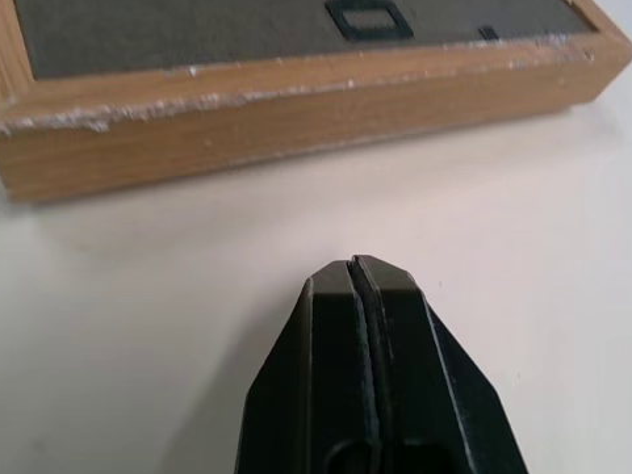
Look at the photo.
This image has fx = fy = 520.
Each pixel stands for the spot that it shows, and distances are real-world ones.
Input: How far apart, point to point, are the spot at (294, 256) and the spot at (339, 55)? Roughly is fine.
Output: 2 inches
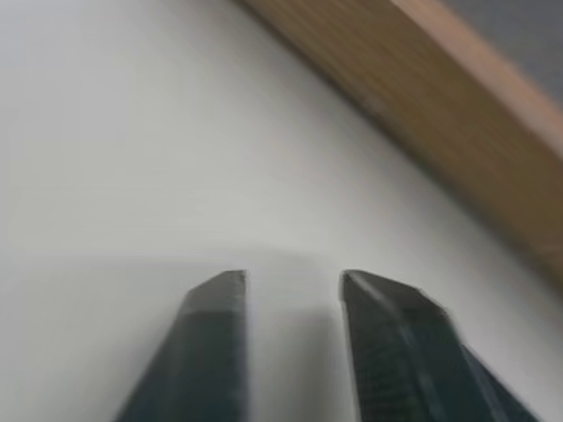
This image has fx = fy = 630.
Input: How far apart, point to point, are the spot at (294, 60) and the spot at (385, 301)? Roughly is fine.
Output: 3 inches
